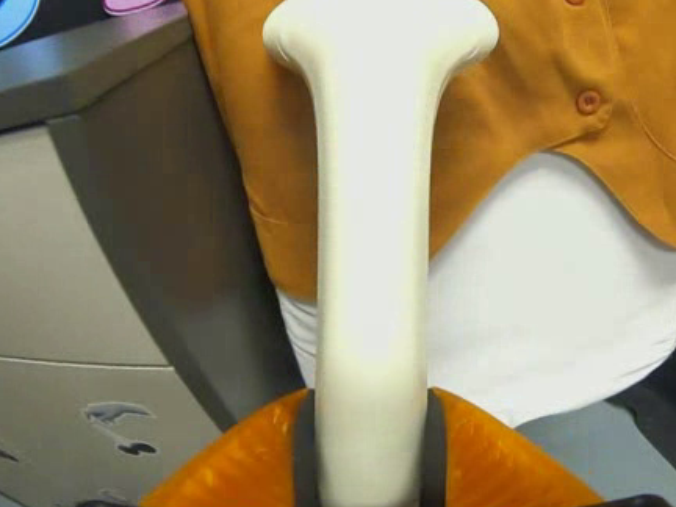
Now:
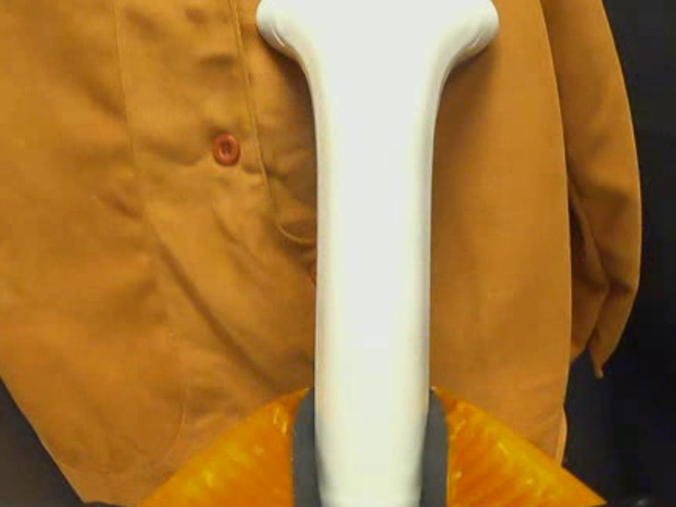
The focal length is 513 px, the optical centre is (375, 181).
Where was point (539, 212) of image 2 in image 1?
out of view
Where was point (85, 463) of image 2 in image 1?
[302, 202]
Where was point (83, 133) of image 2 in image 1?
out of view
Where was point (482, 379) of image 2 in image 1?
[668, 121]
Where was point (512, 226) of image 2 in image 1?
out of view
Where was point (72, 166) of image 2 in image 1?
out of view
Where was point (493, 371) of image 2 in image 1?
out of view
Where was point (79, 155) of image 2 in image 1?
out of view
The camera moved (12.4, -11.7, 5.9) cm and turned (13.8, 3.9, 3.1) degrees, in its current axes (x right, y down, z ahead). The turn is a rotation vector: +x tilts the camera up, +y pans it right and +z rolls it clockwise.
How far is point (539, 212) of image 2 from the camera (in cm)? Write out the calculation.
In image 1: out of view, so can't triangulate
Estimated depth: about 27.5 cm
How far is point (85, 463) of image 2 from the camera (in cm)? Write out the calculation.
In image 1: (302, 202)
Lens distortion: too large to triangulate
Estimated depth: about 24.4 cm
